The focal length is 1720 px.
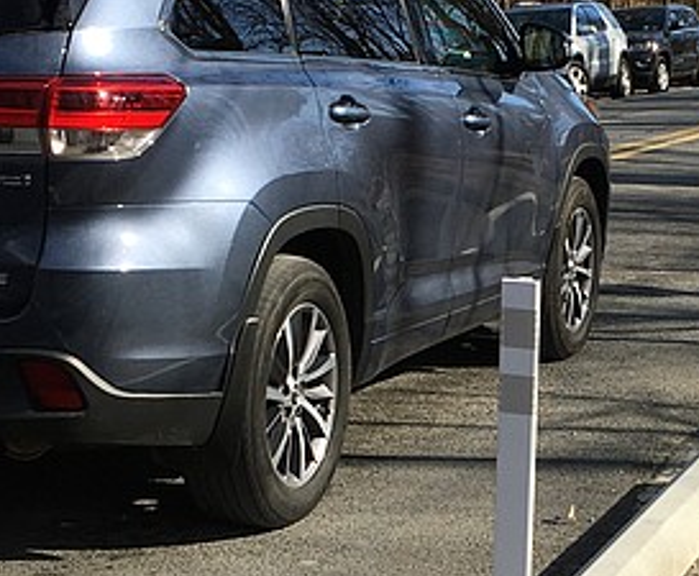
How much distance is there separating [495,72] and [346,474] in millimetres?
1814

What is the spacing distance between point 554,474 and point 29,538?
1939 millimetres

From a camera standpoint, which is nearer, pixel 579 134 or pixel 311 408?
pixel 311 408

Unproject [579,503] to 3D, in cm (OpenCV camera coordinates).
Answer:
(80, 75, 593)

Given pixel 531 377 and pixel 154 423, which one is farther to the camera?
pixel 154 423

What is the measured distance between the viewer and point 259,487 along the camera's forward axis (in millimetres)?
5245

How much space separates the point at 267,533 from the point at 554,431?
1826 millimetres

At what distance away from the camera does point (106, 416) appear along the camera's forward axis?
184 inches

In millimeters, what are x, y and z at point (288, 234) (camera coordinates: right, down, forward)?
(-178, -157, 5130)

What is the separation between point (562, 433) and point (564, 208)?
46.0 inches

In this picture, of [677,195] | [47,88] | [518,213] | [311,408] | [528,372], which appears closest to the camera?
[528,372]

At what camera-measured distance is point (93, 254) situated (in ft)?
15.0

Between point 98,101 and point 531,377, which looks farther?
point 98,101

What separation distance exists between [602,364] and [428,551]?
308 cm

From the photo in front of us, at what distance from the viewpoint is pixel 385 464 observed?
20.8 ft

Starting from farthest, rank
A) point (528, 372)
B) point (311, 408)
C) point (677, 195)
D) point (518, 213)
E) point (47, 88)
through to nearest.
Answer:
point (677, 195)
point (518, 213)
point (311, 408)
point (47, 88)
point (528, 372)

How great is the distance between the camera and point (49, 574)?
5090 millimetres

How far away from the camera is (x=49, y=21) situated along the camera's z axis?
462 centimetres

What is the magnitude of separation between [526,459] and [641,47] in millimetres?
30866

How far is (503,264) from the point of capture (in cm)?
692

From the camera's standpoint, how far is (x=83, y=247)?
15.0ft

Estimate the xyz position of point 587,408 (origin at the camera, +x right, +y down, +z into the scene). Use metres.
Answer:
(1.02, 0.52, 7.33)

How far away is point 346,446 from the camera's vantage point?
6.57 metres
